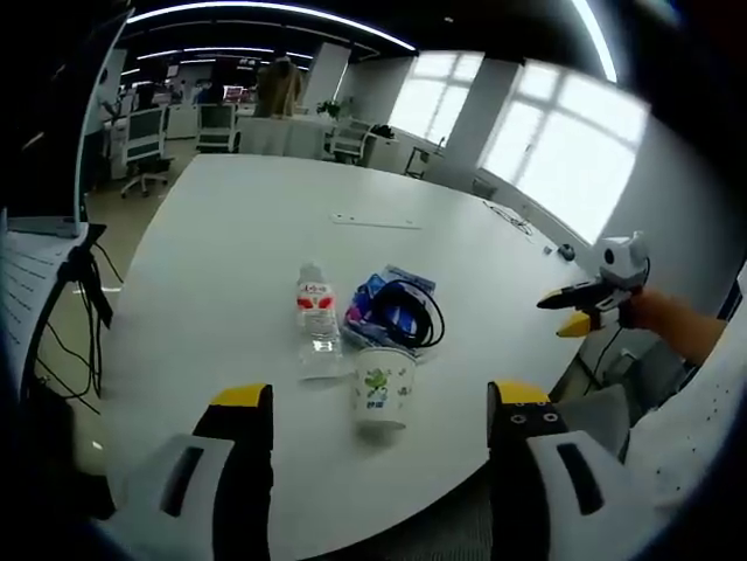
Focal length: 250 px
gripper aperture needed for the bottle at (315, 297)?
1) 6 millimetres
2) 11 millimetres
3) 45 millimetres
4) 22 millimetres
3)
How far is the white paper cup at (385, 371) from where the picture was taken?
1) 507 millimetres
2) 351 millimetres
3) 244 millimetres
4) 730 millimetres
3)
